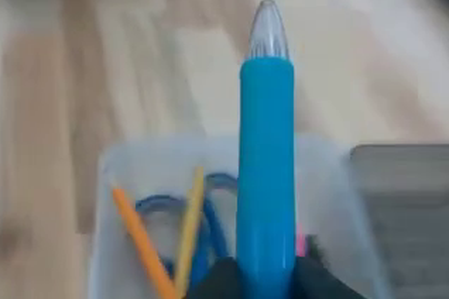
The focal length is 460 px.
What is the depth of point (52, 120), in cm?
30.0
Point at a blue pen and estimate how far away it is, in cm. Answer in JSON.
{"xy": [266, 200], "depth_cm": 10.1}
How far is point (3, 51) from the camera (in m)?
0.336
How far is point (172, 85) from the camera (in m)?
0.332
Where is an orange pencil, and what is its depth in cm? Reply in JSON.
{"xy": [156, 272], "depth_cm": 21.1}
